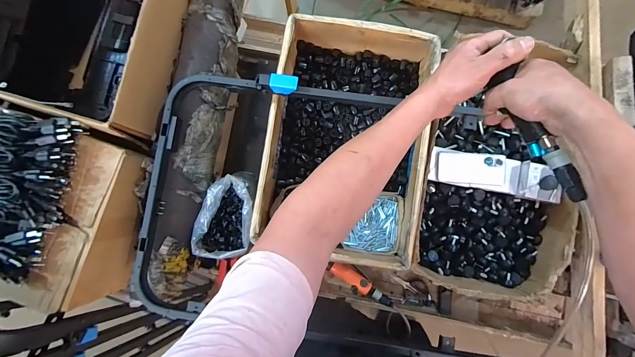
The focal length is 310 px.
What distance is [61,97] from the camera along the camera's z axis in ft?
2.666

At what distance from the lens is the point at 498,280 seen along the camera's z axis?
740 millimetres

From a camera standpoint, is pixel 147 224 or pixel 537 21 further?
pixel 537 21

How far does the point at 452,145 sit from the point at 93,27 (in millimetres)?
1070

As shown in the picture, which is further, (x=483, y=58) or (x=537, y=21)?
(x=537, y=21)

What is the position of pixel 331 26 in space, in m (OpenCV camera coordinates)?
(0.031, -0.343, 0.689)

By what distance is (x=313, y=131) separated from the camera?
2.584ft

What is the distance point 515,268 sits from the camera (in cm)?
75.7

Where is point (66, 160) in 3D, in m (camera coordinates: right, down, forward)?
(-0.490, -0.035, 0.596)

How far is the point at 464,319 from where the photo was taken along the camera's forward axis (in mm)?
835

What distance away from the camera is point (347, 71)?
30.78 inches

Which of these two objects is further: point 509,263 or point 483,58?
point 509,263

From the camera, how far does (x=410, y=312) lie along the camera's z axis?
82.7cm

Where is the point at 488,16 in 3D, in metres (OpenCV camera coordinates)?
(0.851, -0.807, 1.524)

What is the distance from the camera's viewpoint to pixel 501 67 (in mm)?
384

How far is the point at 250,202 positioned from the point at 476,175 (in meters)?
0.542

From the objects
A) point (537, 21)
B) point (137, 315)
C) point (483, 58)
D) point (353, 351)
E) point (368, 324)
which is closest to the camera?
point (483, 58)

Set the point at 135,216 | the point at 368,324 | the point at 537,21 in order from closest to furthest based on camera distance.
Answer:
the point at 135,216 < the point at 368,324 < the point at 537,21

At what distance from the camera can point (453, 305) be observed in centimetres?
84.0

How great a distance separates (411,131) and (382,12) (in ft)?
4.580

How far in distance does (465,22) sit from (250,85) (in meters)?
1.427

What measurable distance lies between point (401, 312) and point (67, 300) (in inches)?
29.79

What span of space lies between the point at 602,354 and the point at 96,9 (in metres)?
1.495
